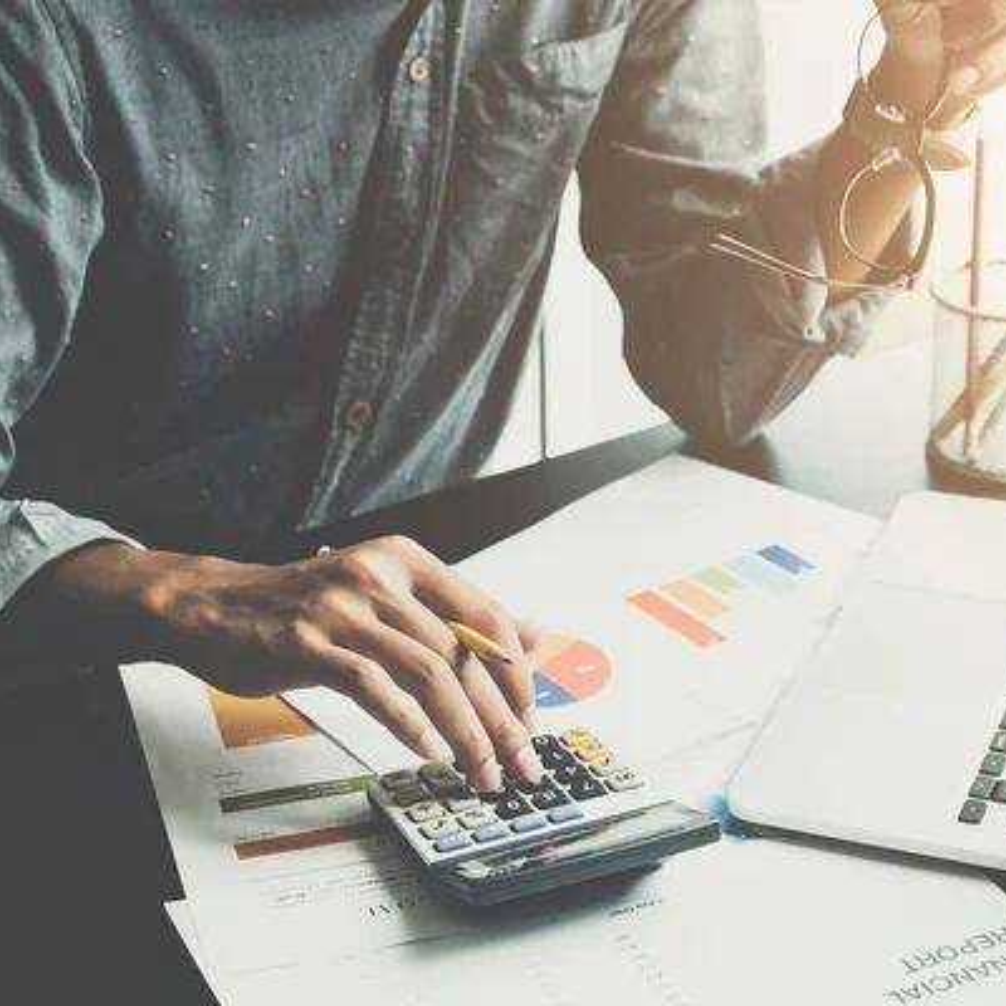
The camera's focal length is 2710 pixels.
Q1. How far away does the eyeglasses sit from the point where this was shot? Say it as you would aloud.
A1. four feet

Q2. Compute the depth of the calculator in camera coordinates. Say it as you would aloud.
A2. three feet

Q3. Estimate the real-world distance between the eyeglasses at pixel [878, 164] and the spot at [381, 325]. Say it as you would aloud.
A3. one foot

